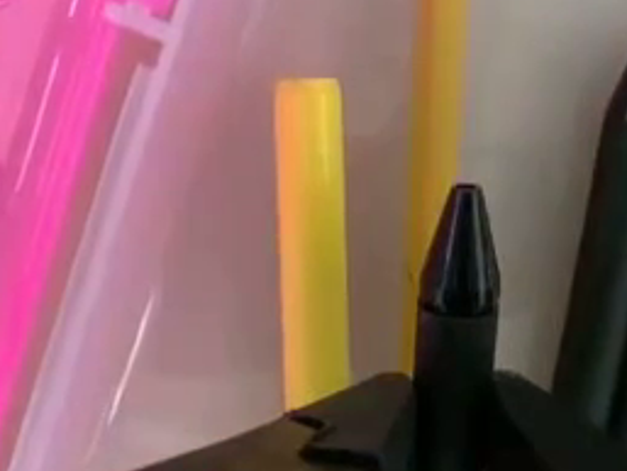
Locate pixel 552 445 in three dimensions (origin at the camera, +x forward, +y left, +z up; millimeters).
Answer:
(79, -25, -22)

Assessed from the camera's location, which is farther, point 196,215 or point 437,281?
point 196,215

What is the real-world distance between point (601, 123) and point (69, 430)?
9.9cm

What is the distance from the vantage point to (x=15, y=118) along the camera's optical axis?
11.8cm

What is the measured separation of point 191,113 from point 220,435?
2.04 inches

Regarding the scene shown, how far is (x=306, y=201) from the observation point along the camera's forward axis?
0.350 ft

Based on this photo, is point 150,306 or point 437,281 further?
point 150,306

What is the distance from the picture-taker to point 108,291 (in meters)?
0.124

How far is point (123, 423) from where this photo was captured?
0.128m

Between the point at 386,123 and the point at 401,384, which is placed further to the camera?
the point at 386,123

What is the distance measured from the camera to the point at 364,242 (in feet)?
0.416

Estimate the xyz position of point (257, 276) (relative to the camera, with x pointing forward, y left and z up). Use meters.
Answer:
(0.126, 0.009, -0.007)

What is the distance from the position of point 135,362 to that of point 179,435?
1.4 cm

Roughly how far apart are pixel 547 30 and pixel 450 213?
1.83 inches

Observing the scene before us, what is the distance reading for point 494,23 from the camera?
0.123 metres

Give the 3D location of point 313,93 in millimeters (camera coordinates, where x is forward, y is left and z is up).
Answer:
(105, 0, 19)

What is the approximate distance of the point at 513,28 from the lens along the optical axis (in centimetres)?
12.3

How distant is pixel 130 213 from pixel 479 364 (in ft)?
0.193

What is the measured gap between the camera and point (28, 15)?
0.115 meters

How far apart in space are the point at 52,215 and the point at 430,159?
0.186 ft

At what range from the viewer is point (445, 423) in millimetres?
94
